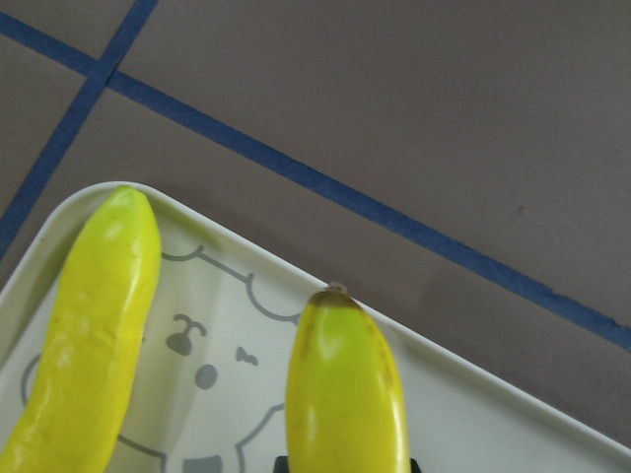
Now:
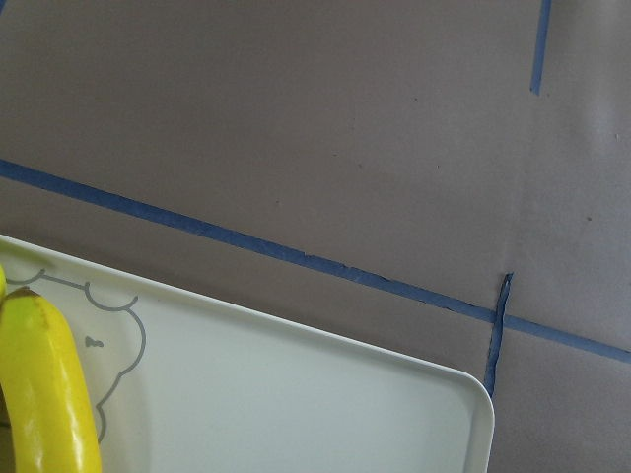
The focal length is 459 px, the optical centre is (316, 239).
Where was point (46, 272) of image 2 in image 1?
[205, 251]
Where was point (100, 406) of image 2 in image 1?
[240, 447]
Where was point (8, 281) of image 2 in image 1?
[160, 254]
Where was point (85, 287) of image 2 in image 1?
[247, 279]
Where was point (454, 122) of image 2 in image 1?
out of view
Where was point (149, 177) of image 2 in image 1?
[350, 148]
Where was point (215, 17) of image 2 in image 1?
out of view
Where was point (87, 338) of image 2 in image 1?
[237, 348]
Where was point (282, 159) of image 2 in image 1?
[539, 146]
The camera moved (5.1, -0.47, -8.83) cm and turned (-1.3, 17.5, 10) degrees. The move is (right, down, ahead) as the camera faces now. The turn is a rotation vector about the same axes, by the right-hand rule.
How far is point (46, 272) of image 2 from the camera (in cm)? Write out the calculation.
Same point in image 1: (205, 251)
Lens distortion: small
Corrected for the turn = (205, 251) rotated by (1.3, -17.5, -10) degrees = (44, 276)
Shift in y = 276 - 272 = 4 px, too small to triangulate
Depth by eye ~ 27.2 cm
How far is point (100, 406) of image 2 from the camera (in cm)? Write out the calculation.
Same point in image 1: (240, 447)
Lens distortion: small
Corrected for the turn = (240, 447) rotated by (1.3, -17.5, -10) degrees = (127, 476)
Shift in y = 476 - 406 = 70 px
Pixels from centre = 476 - 239 = 237 px
Depth = (focal length * move down - pixels from centre * move ahead) / shift = (459 * (-0.47) - 237 * (-8.83)) / 70 = (-215.73 - (-2092.71)) / 70 = 1876.98 / 70 = 26.8 cm
